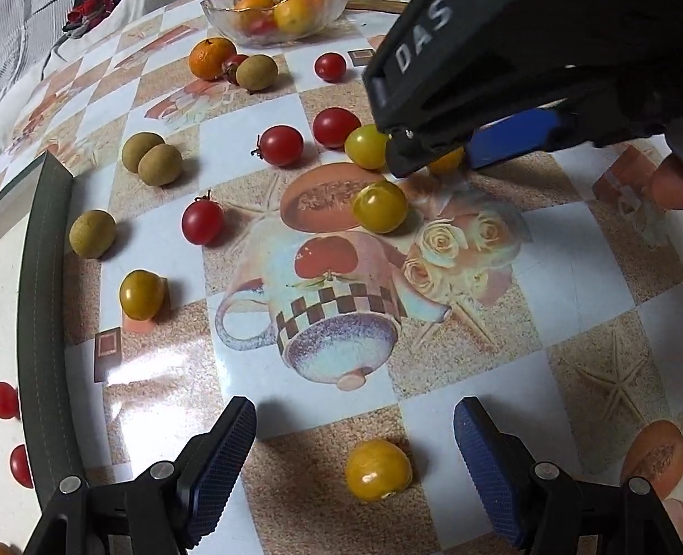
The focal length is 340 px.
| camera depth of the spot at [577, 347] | 119 mm |
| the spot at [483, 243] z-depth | 142 mm |
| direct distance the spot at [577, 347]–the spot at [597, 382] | 19 mm |
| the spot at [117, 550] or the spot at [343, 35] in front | the spot at [117, 550] |
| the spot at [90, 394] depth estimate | 127 mm |
